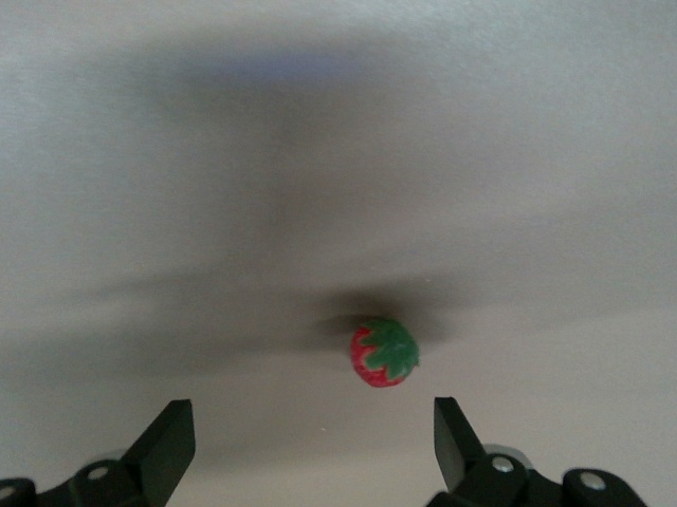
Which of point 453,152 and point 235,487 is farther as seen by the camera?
point 235,487

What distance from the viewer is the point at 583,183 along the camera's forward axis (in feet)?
0.556

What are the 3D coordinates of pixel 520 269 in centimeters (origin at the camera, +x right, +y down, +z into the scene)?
(8.3, 0.7, 18.9)

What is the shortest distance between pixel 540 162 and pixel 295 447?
0.204 meters

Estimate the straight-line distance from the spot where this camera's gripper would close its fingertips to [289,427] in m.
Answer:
0.086

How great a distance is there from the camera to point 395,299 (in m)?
0.198

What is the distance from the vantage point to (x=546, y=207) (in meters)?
0.175

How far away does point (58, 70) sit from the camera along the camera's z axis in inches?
6.02

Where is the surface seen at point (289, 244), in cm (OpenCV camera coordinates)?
(-2.3, -0.5, 18.5)

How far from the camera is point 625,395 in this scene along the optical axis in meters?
0.222

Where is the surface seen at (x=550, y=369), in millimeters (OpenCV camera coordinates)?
(111, 60, 215)

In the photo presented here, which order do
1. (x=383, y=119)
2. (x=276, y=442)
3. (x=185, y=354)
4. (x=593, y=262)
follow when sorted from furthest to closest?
(x=276, y=442), (x=185, y=354), (x=593, y=262), (x=383, y=119)

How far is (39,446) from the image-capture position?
0.248 meters

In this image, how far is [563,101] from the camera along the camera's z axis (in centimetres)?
15.5

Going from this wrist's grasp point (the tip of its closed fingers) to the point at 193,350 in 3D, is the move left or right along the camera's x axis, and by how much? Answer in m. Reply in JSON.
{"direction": "left", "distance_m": 0.066}

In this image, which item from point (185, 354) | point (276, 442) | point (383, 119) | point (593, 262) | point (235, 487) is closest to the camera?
point (383, 119)

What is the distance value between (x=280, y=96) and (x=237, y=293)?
93mm

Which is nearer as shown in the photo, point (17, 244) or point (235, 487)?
point (17, 244)

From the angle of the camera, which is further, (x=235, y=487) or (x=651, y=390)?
(x=235, y=487)

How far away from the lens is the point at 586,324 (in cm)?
20.2

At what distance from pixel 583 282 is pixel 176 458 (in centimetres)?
18.6

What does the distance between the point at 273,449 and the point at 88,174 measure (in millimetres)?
182

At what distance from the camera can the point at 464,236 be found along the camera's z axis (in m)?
0.181

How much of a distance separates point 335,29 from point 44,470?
12.12 inches

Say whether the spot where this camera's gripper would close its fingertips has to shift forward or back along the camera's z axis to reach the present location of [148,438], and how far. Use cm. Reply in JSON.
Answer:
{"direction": "back", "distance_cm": 4.4}

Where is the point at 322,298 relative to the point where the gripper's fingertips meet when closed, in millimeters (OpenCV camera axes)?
(2, -39, 34)

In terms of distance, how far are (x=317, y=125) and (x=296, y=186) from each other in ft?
0.088
